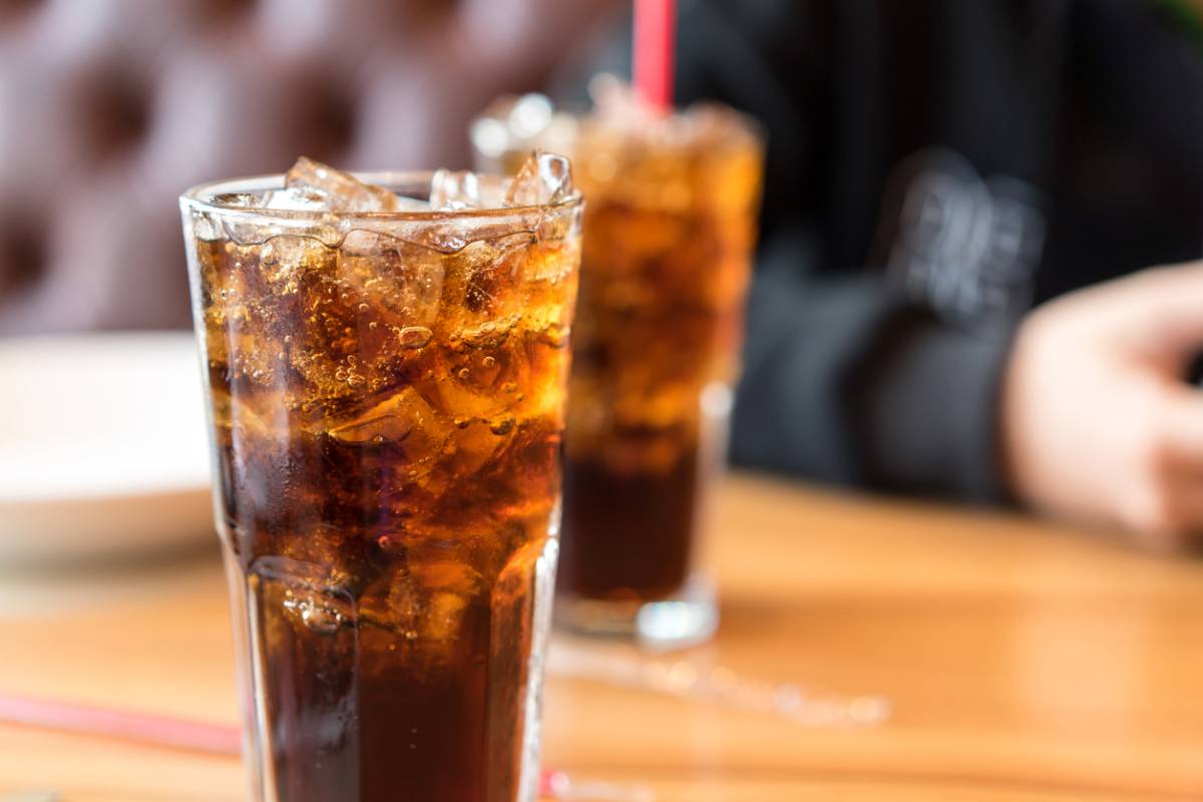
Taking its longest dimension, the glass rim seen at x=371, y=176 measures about 0.086 m.
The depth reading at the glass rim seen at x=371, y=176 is 0.475 m.
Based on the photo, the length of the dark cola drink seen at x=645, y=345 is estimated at 0.154 m.
